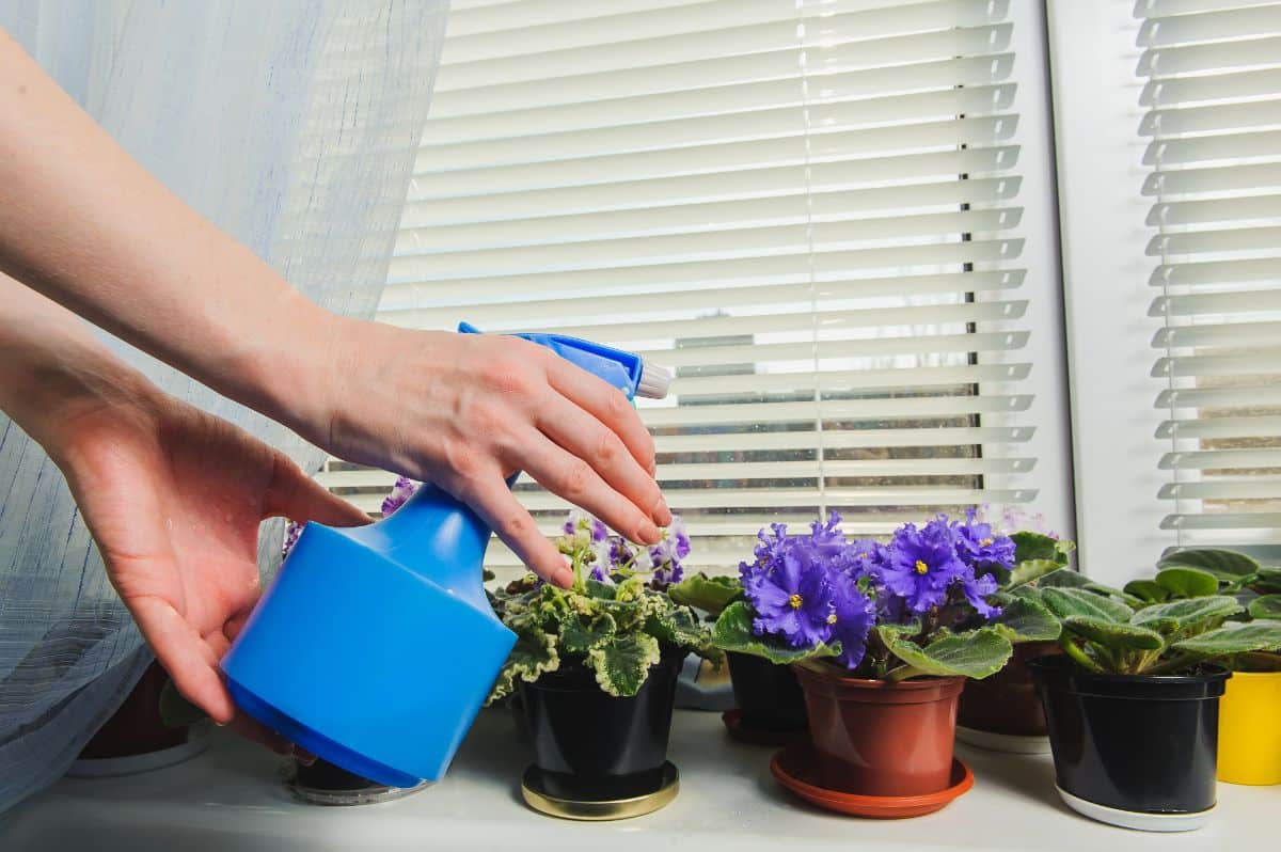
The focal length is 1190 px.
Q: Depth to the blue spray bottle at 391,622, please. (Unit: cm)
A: 46.3 cm
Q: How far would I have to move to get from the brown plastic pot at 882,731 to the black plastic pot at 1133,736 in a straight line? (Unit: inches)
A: 5.3 in
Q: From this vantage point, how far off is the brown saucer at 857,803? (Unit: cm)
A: 67.3 cm
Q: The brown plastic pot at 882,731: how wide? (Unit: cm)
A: 8.2 cm
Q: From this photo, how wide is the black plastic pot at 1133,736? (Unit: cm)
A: 10.0 cm
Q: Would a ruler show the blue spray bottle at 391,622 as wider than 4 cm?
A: yes
